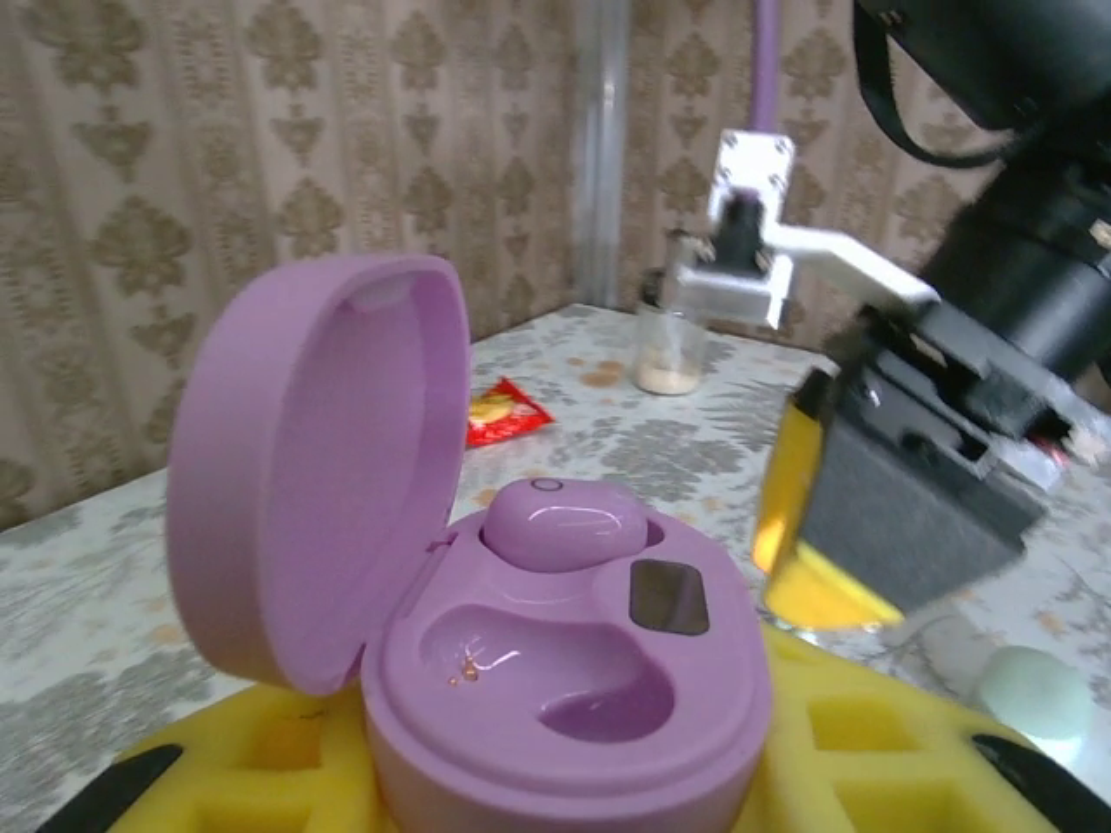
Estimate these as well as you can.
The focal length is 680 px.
What's the overall length of the earbud at x=545, y=524? (Unit: centimeters)
Answer:
2.1
how wide the earbud at x=545, y=524 is? (Unit: centimeters)
Answer:
1.2
Say the depth of the purple charging case at x=552, y=651. (Unit: centimeters)
Answer:
6.9
